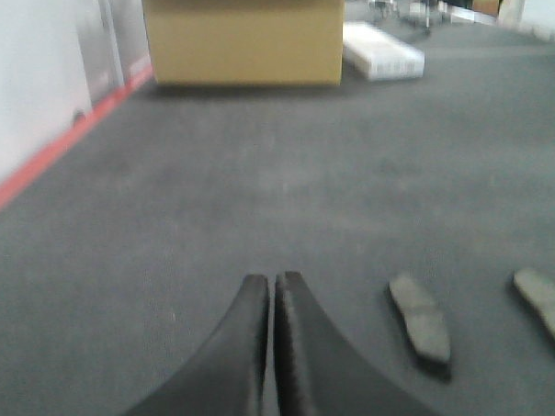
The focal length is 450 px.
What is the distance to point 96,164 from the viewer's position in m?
0.692

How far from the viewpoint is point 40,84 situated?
30.85 inches

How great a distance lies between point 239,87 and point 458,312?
0.814 m

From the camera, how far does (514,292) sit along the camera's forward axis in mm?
419

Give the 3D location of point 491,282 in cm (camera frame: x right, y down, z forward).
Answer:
(20.2, 7.0, 43.8)

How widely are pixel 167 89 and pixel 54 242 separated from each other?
660mm

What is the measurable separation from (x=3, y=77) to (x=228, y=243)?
18.43 inches

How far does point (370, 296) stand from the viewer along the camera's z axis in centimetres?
42.4

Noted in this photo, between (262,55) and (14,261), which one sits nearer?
(14,261)

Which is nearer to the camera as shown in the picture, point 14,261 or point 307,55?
point 14,261

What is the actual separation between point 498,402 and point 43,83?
81.7cm

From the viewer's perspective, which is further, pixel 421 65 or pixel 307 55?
pixel 421 65

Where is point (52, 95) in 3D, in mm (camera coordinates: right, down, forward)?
(-411, -205, 824)

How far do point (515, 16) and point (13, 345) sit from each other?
79.21 inches

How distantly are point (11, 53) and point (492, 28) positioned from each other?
166.6 cm

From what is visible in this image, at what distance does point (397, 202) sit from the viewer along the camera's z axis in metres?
0.571

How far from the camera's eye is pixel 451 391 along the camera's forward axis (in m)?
0.336

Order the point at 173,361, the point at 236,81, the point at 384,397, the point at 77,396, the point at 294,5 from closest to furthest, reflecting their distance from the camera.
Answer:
the point at 384,397 → the point at 77,396 → the point at 173,361 → the point at 294,5 → the point at 236,81

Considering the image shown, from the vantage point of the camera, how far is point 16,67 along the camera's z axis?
711 mm

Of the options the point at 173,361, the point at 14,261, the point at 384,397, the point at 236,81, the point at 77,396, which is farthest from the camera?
the point at 236,81

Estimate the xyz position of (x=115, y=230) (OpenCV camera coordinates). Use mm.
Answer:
(-188, 25, 527)

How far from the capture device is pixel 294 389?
7.6cm

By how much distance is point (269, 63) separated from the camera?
106.1 cm
